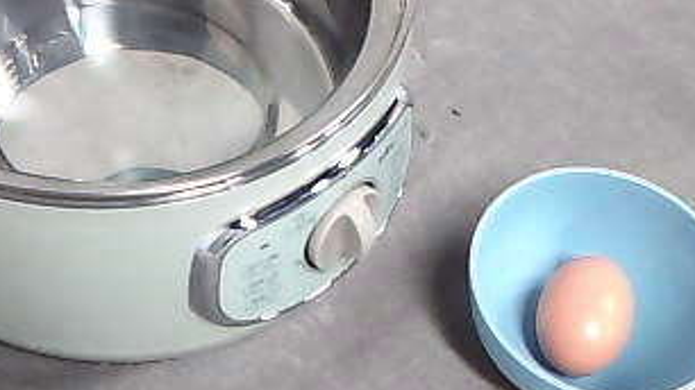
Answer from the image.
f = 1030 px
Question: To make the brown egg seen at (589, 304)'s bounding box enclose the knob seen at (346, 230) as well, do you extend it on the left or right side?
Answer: Left

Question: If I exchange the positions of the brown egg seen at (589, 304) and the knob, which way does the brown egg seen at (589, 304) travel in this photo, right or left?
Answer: Left

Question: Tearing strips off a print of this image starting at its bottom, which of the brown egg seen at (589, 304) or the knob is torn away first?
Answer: The brown egg

